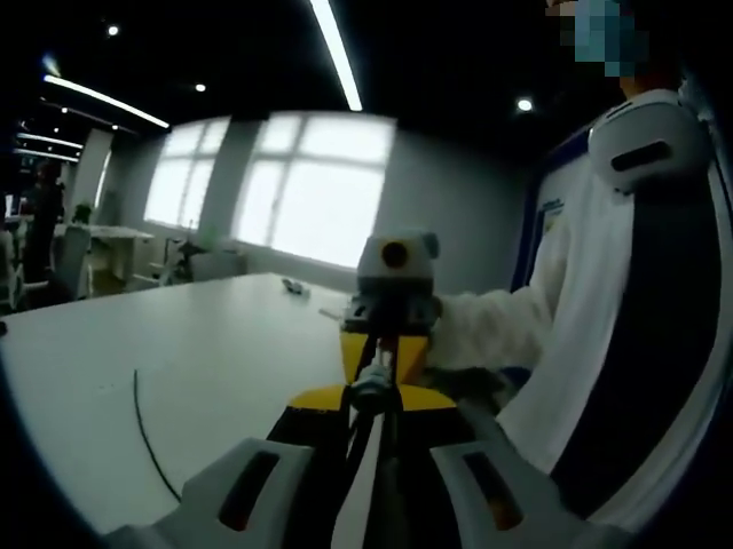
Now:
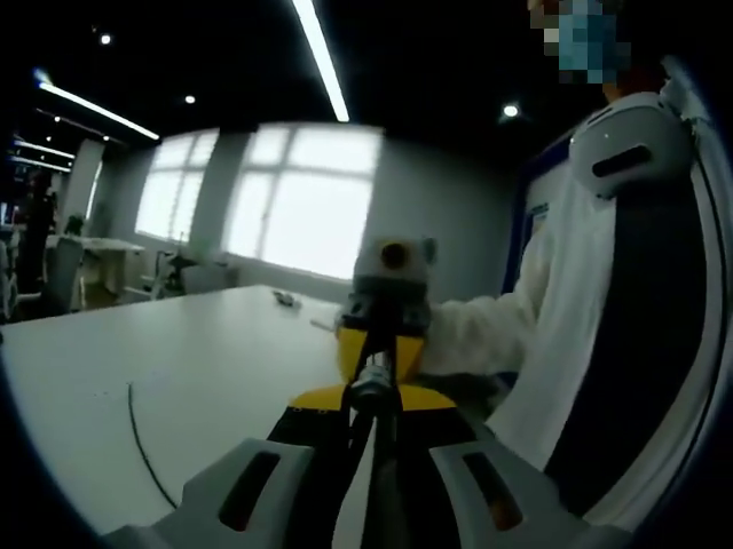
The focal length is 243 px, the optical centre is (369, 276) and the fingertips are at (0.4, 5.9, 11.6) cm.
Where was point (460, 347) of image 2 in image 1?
[475, 341]
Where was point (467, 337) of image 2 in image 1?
[482, 331]
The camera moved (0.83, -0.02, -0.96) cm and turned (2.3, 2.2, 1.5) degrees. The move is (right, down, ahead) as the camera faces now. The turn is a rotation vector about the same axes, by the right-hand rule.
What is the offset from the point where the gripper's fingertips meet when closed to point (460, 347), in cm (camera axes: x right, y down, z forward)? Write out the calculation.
Match in image 1: (475, 341)
Lens distortion: small
Without the rotation = (475, 341) rotated by (-2.3, -2.2, -1.5) degrees = (467, 348)
Parallax in x = 467 − 460 = 7 px, too small to triangulate
Depth by eye ≈ 32.1 cm
Right of the camera ≈ 13.1 cm
Down from the camera ≈ 10.2 cm
From the fingertips = (right, down, depth) − fingertips = (13.1, 10.2, 32.1) − (0.4, 5.9, 11.6) = (12.7, 4.3, 20.5) cm
Would the fingertips close on that exact spot? no
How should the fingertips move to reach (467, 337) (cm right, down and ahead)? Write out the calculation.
Match in image 1: (482, 331)
Lens distortion: small
Without the rotation = (482, 331) rotated by (-2.3, -2.2, -1.5) degrees = (473, 337)
Parallax in x = 473 − 467 = 6 px, too small to triangulate
Depth by eye ≈ 32.0 cm
Right of the camera ≈ 14.1 cm
Down from the camera ≈ 8.8 cm
From the fingertips = (right, down, depth) − fingertips = (14.1, 8.8, 32.0) − (0.4, 5.9, 11.6) = (13.7, 2.9, 20.4) cm
Would the fingertips close on that exact spot? no
